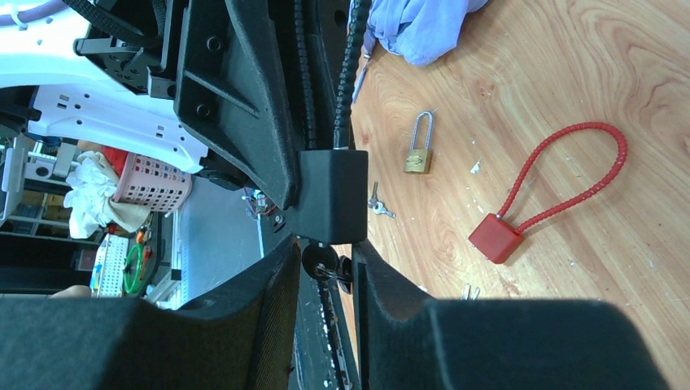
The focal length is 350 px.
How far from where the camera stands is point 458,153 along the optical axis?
36.4 cm

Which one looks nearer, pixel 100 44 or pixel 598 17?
pixel 100 44

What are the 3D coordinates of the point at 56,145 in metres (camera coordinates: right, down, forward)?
(-0.664, -0.112, 0.806)

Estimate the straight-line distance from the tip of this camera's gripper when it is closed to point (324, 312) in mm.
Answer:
347

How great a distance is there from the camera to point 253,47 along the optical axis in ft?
0.41

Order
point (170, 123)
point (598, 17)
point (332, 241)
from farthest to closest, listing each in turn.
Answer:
point (170, 123)
point (598, 17)
point (332, 241)

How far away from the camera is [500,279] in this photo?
0.30 m

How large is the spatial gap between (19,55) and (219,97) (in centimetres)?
23.8

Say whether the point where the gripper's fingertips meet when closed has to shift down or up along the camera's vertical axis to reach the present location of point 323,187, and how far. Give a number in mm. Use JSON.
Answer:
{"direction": "up", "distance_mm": 21}

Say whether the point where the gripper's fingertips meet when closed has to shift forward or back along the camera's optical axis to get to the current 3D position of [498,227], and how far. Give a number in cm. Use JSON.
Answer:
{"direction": "forward", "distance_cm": 14.6}

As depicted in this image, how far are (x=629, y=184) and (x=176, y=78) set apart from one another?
0.988 ft

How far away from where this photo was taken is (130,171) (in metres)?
0.86

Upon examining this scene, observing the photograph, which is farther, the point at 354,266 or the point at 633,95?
the point at 633,95

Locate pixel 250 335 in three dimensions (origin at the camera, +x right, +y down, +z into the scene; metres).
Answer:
(-0.017, 0.027, 0.066)

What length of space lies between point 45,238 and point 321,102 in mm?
5263

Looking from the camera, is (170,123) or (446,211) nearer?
(446,211)

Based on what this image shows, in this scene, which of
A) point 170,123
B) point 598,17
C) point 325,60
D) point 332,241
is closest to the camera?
point 332,241

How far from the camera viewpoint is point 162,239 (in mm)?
1181

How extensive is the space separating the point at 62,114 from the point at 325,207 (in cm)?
43.4

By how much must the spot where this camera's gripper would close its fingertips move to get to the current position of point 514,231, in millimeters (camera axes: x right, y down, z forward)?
(151, 13, 142)

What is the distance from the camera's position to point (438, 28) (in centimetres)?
36.7

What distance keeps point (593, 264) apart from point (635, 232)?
34mm

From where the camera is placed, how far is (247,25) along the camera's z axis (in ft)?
0.41

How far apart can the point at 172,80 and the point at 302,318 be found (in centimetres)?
40.2

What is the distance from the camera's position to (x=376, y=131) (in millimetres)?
468

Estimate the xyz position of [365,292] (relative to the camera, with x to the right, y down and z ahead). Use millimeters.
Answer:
(6, 26, 90)

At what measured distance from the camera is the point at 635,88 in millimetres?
261
